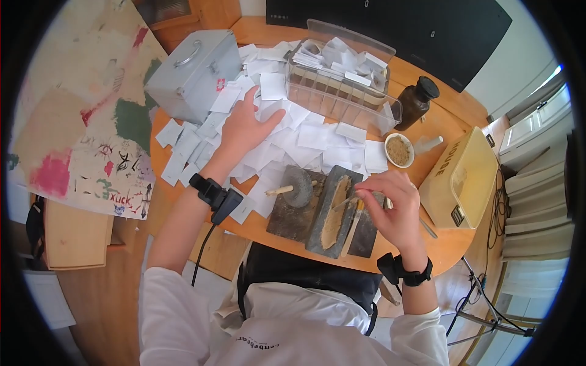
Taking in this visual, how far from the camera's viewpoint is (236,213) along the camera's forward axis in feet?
1.293

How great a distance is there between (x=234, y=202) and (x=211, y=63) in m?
0.325

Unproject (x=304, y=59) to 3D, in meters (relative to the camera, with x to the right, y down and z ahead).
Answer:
(0.031, -0.290, 0.398)

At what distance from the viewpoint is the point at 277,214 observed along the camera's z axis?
36.5 cm

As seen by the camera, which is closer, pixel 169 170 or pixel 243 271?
pixel 169 170

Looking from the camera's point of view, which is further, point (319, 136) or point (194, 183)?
point (319, 136)

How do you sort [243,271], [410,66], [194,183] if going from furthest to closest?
[410,66]
[243,271]
[194,183]

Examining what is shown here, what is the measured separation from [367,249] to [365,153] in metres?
0.225

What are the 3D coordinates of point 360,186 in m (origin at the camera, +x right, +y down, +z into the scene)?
(0.092, 0.014, 0.242)

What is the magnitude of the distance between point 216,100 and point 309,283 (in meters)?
0.524

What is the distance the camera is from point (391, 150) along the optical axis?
0.424 metres

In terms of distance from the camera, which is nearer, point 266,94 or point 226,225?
point 226,225

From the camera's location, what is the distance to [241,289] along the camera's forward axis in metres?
0.456

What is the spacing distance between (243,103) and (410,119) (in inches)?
15.69

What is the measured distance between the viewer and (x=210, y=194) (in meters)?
0.269

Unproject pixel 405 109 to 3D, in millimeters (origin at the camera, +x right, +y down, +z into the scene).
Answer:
(274, -163, 373)

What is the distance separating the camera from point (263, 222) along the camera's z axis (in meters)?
0.395

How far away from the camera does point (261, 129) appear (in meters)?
0.317

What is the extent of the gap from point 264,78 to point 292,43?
0.218 meters

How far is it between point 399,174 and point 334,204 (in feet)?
0.456

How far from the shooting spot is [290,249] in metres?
0.386

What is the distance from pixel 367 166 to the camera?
0.424m

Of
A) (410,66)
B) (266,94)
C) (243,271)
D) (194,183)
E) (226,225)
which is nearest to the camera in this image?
(194,183)
